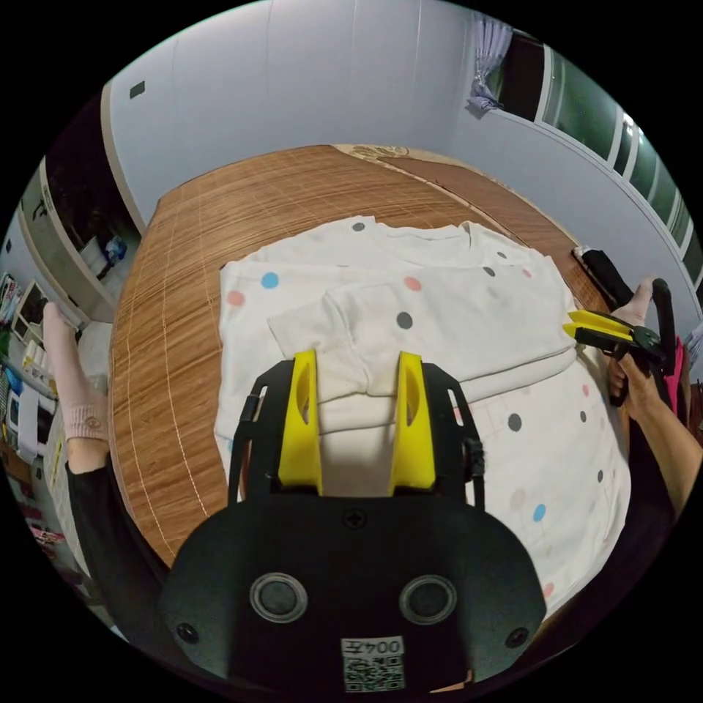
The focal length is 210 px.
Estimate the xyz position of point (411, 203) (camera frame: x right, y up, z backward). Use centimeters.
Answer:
(15.3, 40.8, -44.4)

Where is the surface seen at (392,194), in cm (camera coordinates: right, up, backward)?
(11.0, 46.1, -46.7)

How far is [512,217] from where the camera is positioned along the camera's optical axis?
536 millimetres

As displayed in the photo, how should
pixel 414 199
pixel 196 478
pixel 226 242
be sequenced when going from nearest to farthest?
pixel 196 478 < pixel 226 242 < pixel 414 199

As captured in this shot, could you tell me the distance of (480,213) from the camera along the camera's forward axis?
48.2 centimetres

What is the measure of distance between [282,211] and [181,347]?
37.4 cm

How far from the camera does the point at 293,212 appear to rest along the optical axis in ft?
1.274

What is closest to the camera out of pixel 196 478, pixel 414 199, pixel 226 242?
pixel 196 478

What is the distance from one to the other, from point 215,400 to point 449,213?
64.3 centimetres

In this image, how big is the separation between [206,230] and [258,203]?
0.159 m

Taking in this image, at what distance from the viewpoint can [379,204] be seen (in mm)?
424

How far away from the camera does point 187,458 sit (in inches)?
6.59

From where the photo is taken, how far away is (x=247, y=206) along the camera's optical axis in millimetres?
415

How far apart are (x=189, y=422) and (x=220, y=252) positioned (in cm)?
31.2

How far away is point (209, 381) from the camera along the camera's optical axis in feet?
0.683

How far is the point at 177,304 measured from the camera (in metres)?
0.254

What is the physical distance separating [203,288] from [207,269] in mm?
51

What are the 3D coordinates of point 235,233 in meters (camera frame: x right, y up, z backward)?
(-0.248, 0.261, -0.345)

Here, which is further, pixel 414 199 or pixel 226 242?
pixel 414 199

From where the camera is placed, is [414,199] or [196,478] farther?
[414,199]

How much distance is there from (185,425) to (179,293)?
22.8 centimetres

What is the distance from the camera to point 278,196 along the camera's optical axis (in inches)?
17.48
